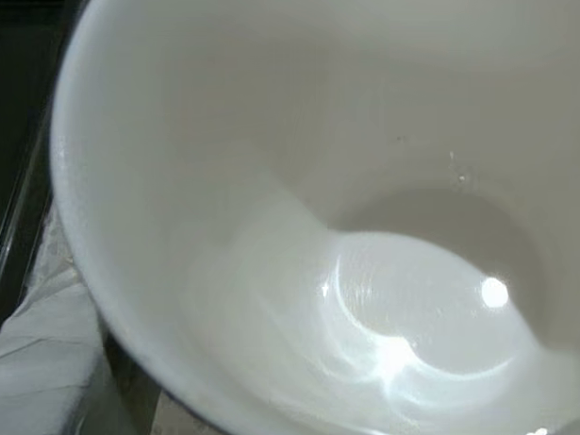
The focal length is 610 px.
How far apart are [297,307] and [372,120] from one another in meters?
0.038

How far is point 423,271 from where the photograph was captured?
0.128 metres

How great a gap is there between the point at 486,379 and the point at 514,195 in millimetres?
38

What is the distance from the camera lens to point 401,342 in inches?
4.85

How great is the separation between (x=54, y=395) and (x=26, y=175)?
12.3 cm

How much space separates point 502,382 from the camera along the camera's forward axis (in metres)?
0.116

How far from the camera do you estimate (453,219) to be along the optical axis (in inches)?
5.04

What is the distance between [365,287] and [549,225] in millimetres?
40

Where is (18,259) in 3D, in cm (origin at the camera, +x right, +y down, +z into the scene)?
(-6.9, 1.1, 17.2)

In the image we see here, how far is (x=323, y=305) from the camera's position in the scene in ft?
0.407

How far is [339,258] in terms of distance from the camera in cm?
12.8

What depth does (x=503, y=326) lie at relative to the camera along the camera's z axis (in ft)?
0.397

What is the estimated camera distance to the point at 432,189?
0.128 metres

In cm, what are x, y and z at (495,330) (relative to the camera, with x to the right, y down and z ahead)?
(4.2, 2.3, 12.1)

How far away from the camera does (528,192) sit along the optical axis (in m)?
0.118

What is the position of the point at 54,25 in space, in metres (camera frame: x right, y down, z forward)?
(-0.074, -0.061, 0.207)
